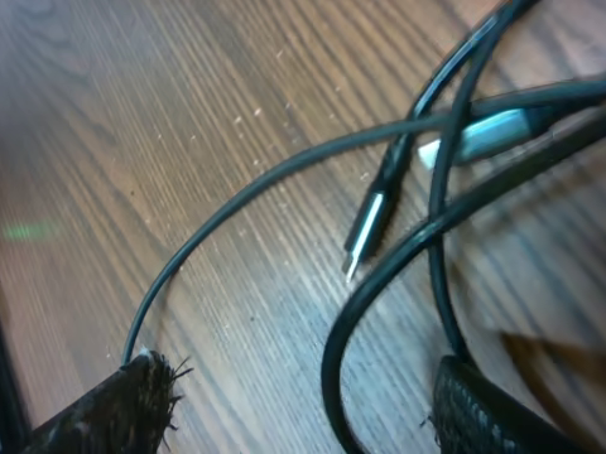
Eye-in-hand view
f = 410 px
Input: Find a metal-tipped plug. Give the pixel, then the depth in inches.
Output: (x=368, y=237), 5.1 inches
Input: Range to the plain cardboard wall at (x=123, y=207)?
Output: I'd need a view that shows the plain cardboard wall, and this one doesn't.
